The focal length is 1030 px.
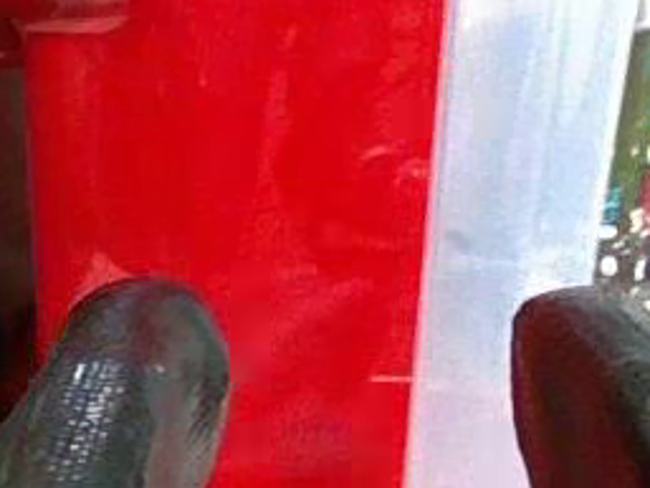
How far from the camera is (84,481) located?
0.213 feet

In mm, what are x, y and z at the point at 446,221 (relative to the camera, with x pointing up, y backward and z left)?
(4, -183, -21)

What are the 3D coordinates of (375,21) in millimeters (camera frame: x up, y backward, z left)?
(36, -164, -8)

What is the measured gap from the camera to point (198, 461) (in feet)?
0.264

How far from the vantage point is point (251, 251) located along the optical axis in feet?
0.556

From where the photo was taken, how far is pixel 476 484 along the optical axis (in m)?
0.206

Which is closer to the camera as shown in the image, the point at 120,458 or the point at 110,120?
the point at 120,458

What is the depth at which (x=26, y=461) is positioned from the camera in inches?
2.64

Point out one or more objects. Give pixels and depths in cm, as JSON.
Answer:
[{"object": "red coffee machine", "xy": [223, 120], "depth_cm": 16.0}]

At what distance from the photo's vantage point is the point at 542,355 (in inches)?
3.70

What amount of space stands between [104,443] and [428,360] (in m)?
0.127

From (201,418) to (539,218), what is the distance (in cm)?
12.5

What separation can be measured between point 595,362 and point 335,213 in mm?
94

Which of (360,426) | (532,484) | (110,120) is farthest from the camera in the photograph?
(360,426)

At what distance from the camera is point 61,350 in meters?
0.082

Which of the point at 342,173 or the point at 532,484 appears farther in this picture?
the point at 342,173

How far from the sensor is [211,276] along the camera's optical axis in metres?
0.169

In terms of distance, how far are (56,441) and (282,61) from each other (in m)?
0.102
